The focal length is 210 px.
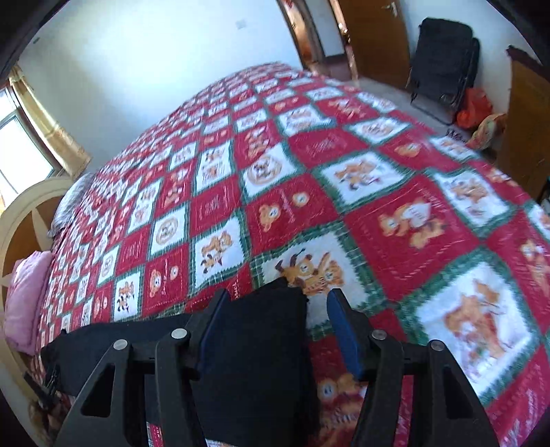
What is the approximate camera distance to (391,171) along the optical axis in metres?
0.194

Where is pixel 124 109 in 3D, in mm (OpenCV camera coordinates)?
(-1620, -1357, 1497)

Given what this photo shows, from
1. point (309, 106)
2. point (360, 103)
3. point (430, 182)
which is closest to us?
point (430, 182)

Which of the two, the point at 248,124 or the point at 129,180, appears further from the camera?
the point at 129,180

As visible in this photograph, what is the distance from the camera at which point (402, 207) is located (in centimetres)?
15.8

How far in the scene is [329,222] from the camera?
7.40 inches

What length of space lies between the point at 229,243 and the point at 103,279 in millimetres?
319

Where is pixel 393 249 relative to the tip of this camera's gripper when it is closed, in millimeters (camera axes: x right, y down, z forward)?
(84, -27, 8)

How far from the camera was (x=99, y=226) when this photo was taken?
0.500 meters

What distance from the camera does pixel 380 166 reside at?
8.16 inches

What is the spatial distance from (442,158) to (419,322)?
0.210 m

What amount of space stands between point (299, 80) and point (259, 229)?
22.95 inches

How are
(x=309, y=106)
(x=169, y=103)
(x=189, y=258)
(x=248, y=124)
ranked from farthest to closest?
1. (x=169, y=103)
2. (x=248, y=124)
3. (x=309, y=106)
4. (x=189, y=258)

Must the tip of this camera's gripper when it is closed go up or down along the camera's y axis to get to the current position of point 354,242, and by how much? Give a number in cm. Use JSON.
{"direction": "up", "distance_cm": 3.2}

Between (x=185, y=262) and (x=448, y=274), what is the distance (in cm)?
28.0

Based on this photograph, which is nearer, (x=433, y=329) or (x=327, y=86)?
(x=433, y=329)

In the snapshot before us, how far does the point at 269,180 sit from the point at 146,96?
227.5cm

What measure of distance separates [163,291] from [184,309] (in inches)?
2.26

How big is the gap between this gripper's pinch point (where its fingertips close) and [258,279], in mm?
57

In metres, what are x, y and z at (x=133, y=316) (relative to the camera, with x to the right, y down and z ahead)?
(-0.208, 0.116, 0.239)

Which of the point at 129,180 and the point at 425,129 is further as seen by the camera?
the point at 129,180

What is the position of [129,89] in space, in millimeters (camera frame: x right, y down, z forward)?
(-1513, -1512, 1359)

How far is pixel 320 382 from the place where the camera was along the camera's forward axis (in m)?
0.107

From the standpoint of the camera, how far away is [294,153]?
0.295 metres

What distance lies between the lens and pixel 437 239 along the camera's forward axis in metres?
0.120

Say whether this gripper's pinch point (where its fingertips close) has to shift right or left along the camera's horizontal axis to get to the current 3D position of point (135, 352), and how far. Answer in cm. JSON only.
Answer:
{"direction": "left", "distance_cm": 5.6}

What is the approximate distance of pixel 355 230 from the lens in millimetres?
169
